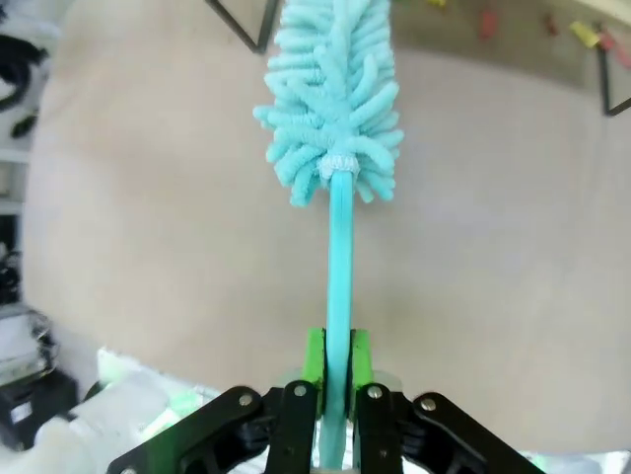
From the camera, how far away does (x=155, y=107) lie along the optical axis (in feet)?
1.348

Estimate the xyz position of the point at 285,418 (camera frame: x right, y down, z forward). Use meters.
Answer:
(-0.006, 0.044, 0.087)

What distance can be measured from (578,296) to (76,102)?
71.8cm

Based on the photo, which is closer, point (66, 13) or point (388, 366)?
point (388, 366)

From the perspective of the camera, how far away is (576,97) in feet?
0.833

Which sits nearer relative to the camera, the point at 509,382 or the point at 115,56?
the point at 509,382

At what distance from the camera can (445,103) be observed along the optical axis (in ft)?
0.989

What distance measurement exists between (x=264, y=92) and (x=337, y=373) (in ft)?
1.063

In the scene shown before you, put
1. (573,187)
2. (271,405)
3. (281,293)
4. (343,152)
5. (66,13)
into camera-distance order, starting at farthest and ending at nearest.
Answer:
1. (66,13)
2. (281,293)
3. (573,187)
4. (343,152)
5. (271,405)

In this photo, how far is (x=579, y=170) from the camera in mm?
262

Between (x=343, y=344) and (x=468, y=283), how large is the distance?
0.230 metres

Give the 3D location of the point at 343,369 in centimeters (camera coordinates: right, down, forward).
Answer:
(1.2, 4.2, 11.9)

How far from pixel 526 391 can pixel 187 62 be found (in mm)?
530

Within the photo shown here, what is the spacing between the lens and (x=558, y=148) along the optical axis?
268 mm

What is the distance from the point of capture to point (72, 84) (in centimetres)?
47.2

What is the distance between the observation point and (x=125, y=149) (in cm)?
43.3

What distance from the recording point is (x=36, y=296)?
0.544 metres
